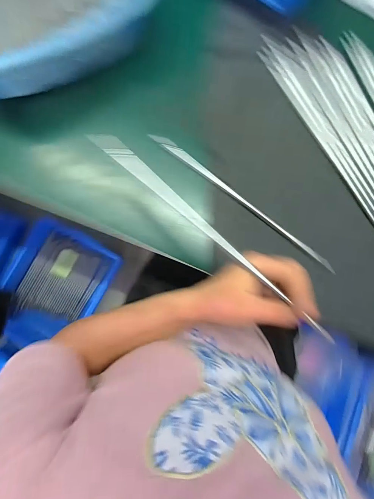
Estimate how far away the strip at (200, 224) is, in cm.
26.2
